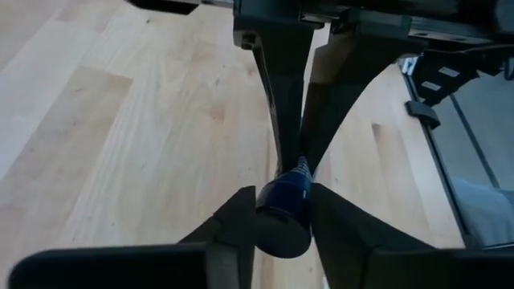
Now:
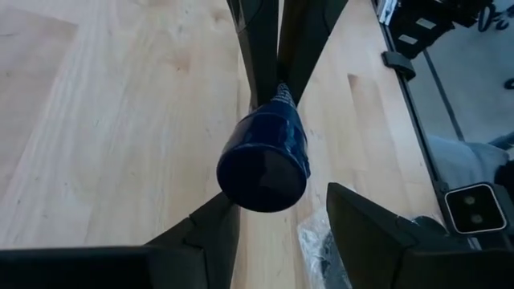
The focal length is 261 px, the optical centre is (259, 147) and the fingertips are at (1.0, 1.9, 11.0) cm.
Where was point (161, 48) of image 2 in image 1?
[200, 99]
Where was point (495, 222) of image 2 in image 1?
out of view
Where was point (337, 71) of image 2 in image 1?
[362, 120]
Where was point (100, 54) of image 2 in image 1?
[149, 105]
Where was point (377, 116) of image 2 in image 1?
[402, 163]
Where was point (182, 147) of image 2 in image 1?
[215, 192]
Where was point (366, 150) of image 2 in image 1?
[391, 198]
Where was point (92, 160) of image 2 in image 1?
[137, 201]
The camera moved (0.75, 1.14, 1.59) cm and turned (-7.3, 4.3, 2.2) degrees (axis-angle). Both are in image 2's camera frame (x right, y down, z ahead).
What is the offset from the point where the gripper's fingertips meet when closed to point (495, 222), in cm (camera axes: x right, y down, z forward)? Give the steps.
In image 1: out of view, so can't triangulate
Depth by eye ≈ 23.5 cm
Right of the camera ≈ 21.6 cm
Down from the camera ≈ 6.9 cm
From the fingertips = (right, down, depth) - fingertips = (21.6, 6.9, 23.5) - (1.0, 1.9, 11.0) = (20.6, 5.0, 12.5) cm
Between the fingers? no
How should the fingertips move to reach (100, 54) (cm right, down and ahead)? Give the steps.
In image 1: (149, 105)
Lens distortion: small
With the camera's turn undone = (149, 105) rotated by (7.3, -4.3, -2.2) degrees = (119, 73)
Disparity in x = 119 - 100 = 19 px
Pixels from centre = 119 - 259 = -140 px
Depth = (focal length × move right - pixels from centre × move ahead) / disparity = (261 × 0.75 - (-140) × 1.59) / 19 = (195.75 - (-222.6)) / 19 = 418.35 / 19 = 22.0 cm
Right of the camera ≈ -13.5 cm
Down from the camera ≈ -8.0 cm
From the fingertips = (right, down, depth) - fingertips = (-13.5, -8.0, 22.0) - (1.0, 1.9, 11.0) = (-14.5, -9.9, 11.0) cm
Between the fingers? no
